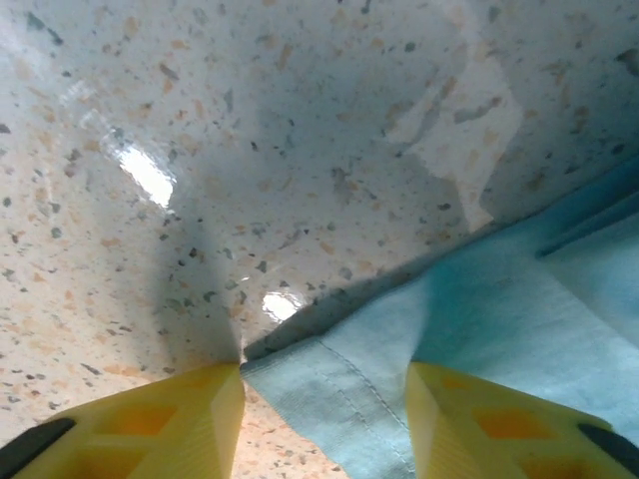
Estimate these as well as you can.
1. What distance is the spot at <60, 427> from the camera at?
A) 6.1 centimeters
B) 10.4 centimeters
A
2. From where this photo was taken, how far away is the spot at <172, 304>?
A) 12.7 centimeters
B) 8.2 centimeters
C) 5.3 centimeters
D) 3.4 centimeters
B
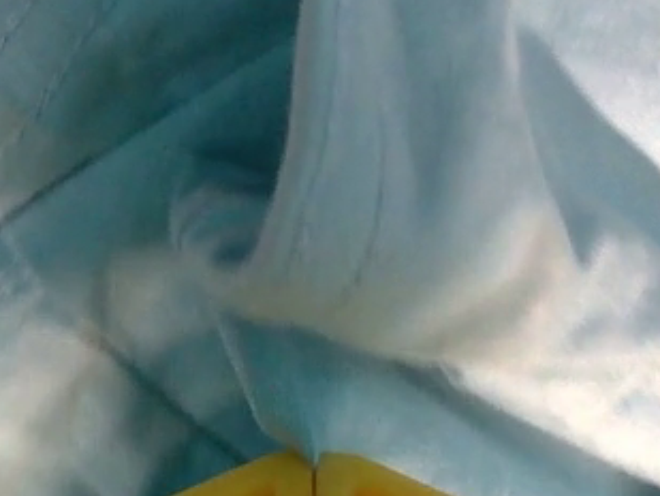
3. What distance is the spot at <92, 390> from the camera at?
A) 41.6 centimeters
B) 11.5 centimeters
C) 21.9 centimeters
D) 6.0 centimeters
B
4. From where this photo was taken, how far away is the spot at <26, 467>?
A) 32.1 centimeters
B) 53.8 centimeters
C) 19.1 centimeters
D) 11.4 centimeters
D
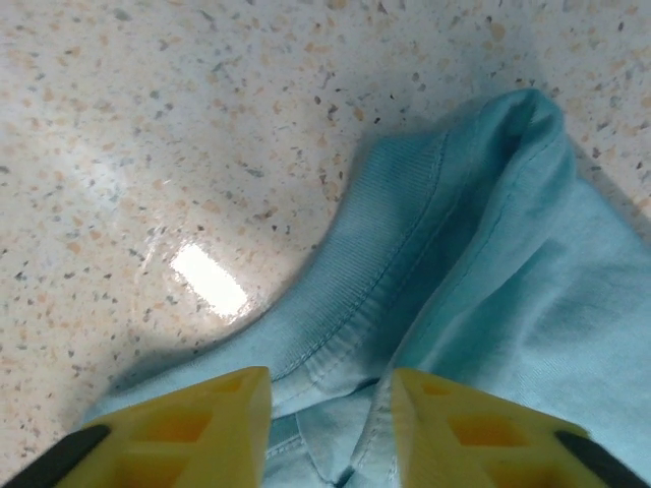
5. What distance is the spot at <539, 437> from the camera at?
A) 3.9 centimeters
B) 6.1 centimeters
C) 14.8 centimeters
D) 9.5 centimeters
B
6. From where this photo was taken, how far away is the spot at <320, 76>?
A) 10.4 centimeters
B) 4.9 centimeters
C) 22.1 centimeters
A
